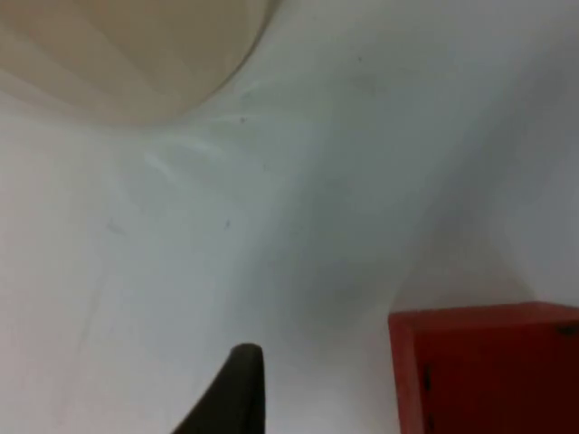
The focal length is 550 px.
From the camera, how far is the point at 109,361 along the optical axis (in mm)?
173

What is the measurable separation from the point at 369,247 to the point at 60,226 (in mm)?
99

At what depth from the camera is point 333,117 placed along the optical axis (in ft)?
0.60

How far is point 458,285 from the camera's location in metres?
0.18

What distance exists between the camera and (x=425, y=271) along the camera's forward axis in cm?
17.6

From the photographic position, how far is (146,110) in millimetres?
179

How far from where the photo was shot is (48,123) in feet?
0.59

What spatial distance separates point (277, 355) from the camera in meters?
0.17

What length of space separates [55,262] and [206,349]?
0.06 meters

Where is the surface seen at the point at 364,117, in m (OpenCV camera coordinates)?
(0.025, -0.038, 0.183)

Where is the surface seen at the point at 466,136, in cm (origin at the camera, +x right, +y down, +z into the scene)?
(5.8, -3.1, 18.1)

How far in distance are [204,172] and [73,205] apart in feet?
0.14

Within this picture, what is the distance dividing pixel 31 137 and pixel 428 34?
0.442 ft

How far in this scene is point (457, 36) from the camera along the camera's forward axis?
0.18 meters

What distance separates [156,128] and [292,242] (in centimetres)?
5.8

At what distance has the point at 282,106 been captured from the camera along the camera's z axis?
18.4 centimetres

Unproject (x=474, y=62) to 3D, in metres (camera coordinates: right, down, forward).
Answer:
(0.061, -0.056, 0.184)

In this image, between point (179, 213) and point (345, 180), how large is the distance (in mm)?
55
